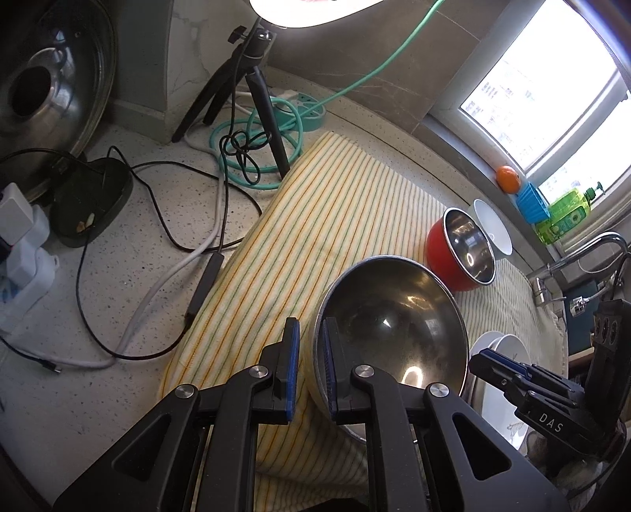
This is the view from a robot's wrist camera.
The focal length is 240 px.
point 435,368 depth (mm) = 179
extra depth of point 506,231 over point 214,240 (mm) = 88
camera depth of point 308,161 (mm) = 292
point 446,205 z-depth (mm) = 445
